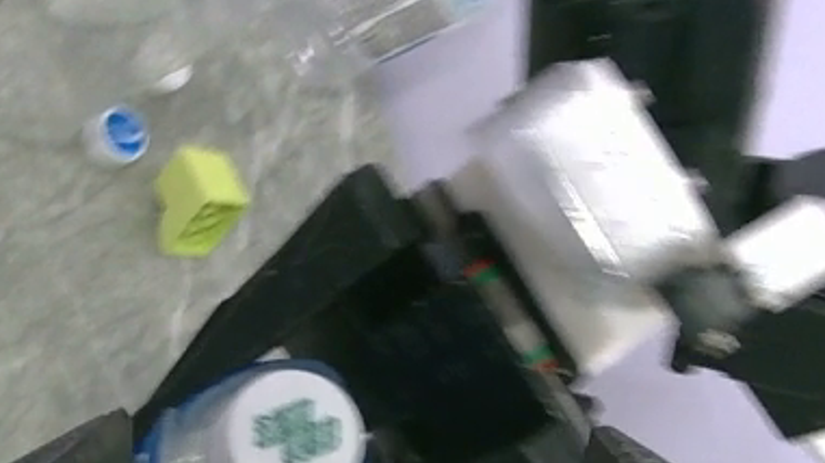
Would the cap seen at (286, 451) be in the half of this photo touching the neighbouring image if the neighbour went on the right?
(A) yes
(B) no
B
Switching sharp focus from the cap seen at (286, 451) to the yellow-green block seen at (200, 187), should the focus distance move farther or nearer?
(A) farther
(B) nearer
A
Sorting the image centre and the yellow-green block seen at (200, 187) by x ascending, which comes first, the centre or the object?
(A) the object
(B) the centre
A
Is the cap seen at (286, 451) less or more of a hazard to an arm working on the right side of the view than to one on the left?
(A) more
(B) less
B
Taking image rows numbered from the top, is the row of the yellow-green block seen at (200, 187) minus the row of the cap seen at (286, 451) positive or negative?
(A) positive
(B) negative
B
